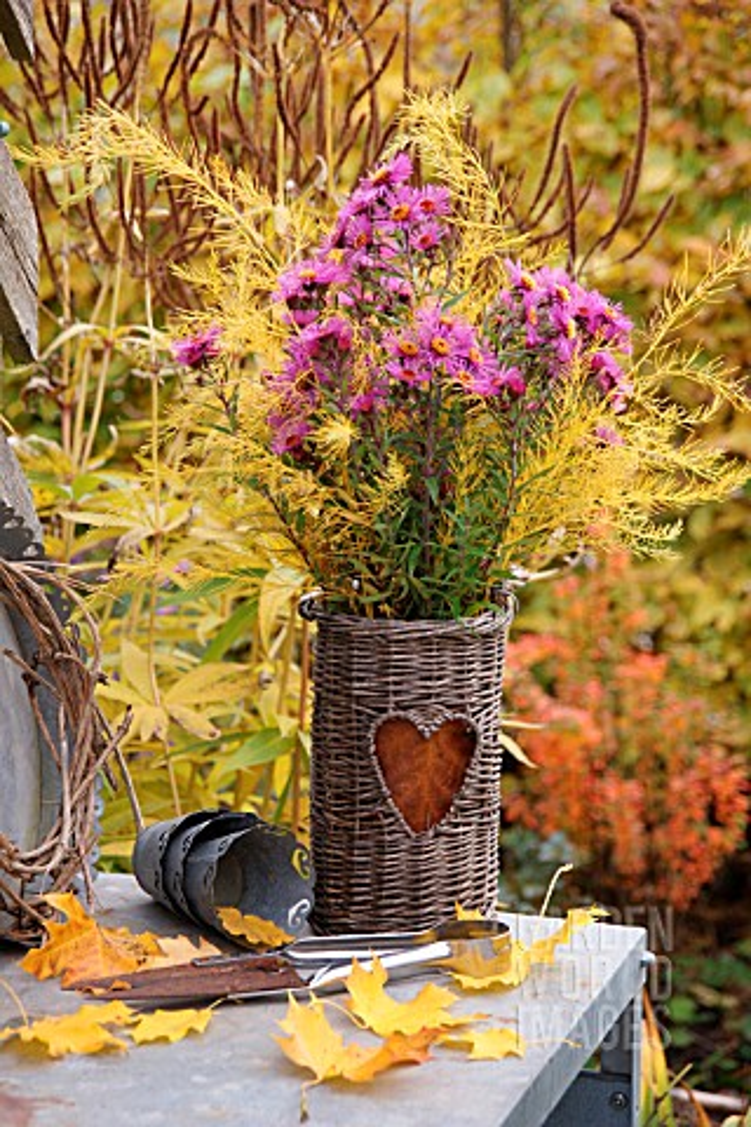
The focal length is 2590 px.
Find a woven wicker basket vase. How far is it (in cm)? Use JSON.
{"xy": [404, 768], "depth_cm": 208.7}
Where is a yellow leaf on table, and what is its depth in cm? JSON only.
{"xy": [341, 1055], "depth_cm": 182.9}
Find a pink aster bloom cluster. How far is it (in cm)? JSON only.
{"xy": [416, 322], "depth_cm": 203.1}
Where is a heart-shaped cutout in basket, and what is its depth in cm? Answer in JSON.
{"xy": [423, 764], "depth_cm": 208.9}
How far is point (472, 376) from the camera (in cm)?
201.2
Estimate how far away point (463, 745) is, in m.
2.107
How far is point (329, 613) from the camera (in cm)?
210.5
